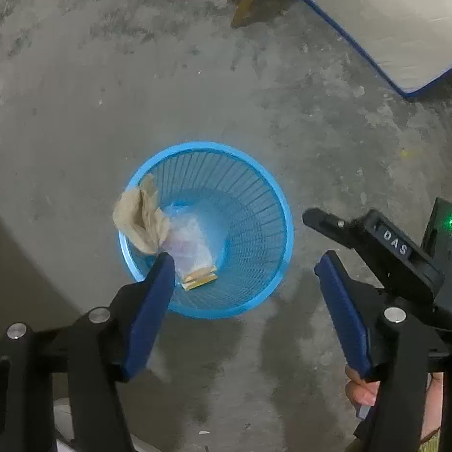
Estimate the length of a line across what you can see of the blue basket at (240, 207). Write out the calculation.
Actual span: about 25.5 cm
Edges: (189, 142), (247, 310)
Span in pixels = sqrt((247 - 189)^2 + (310 - 142)^2) = 178 px
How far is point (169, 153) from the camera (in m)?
0.422
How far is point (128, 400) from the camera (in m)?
0.455
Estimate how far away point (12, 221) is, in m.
0.475
